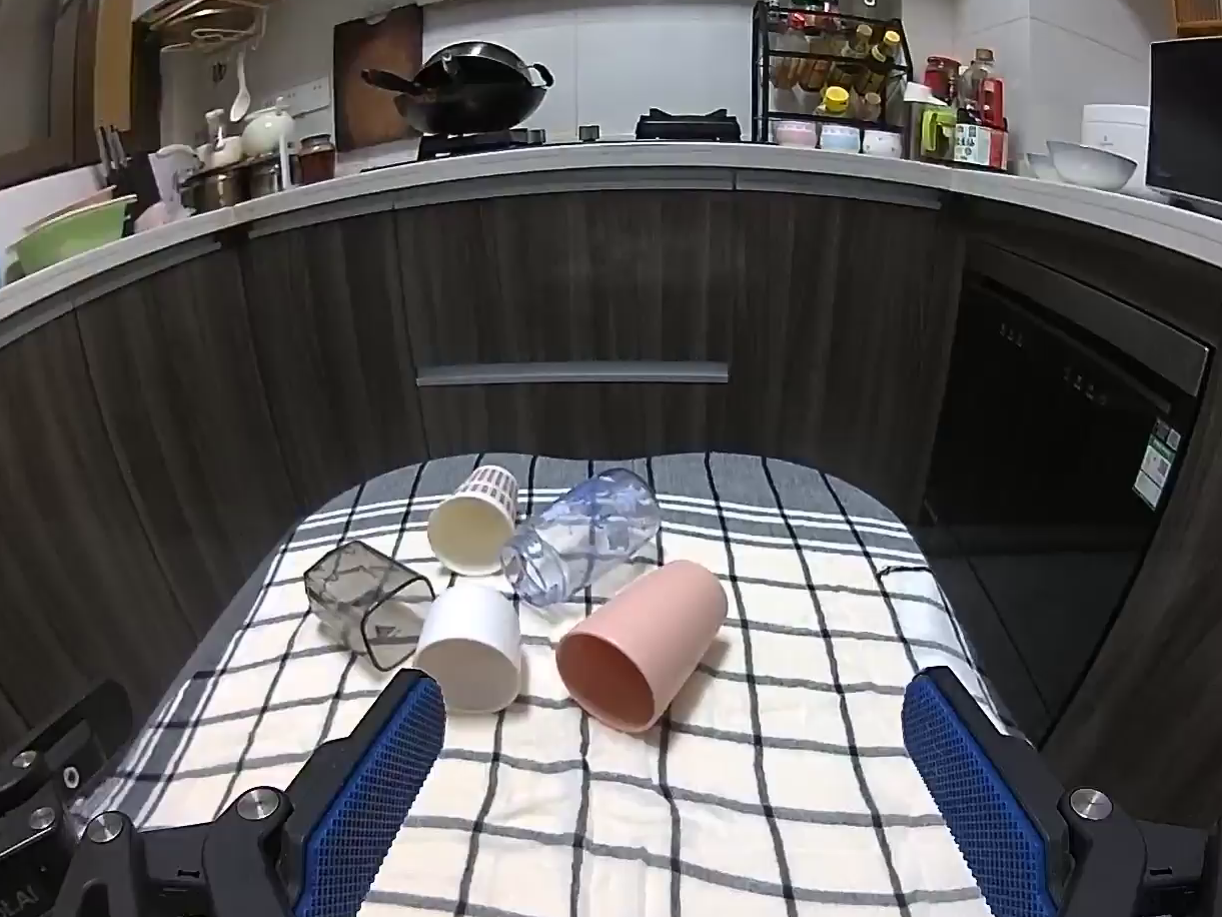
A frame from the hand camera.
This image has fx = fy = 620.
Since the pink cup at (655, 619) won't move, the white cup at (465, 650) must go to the right in the image to meet it.
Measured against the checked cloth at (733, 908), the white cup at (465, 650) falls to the left in the image.
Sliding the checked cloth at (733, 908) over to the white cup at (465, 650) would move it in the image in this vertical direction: up.
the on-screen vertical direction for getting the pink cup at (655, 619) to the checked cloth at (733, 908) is down
